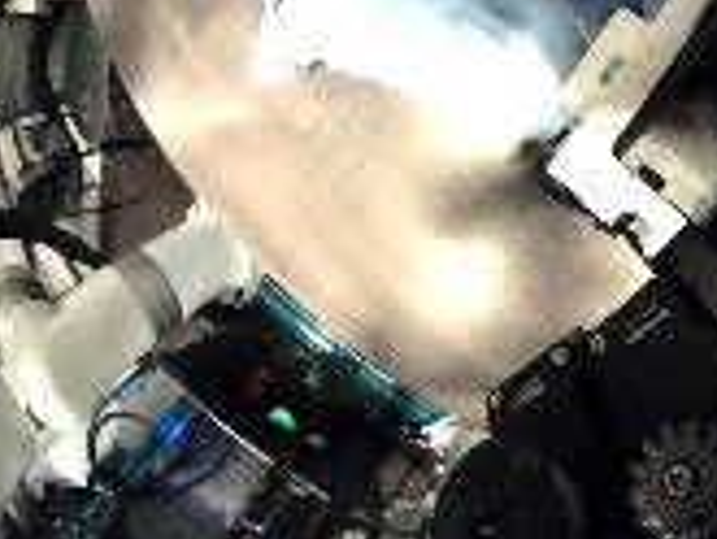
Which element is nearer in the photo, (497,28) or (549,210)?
(497,28)

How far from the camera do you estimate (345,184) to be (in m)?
0.217

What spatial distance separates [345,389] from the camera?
51.4 centimetres

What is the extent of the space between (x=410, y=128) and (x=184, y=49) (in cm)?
20.8

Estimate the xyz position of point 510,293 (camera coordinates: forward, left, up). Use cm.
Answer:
(20.7, -9.8, -2.0)

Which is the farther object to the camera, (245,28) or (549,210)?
(245,28)

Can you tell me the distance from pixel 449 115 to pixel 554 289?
0.429 ft

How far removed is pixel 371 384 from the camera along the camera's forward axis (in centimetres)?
49.4

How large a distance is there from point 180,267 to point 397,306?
0.253 metres

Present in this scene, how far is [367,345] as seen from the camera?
0.300 metres

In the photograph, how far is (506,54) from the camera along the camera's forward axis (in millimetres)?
110

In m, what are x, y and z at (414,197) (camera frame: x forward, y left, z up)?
(0.198, -0.034, 0.043)

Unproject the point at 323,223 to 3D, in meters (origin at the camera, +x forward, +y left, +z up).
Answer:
(0.244, 0.026, 0.032)

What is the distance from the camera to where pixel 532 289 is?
0.649 ft

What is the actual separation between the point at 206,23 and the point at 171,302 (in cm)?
27.9

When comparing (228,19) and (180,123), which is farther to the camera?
(180,123)

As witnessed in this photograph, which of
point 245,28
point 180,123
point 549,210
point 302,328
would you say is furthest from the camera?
point 302,328

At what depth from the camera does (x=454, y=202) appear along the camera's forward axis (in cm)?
18.8

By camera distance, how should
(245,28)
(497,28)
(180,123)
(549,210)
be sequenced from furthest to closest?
(180,123), (245,28), (549,210), (497,28)

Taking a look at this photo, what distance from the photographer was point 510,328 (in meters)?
0.224

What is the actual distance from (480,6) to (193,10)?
0.230 m

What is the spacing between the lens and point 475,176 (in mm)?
173

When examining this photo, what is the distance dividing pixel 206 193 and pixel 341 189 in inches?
5.80
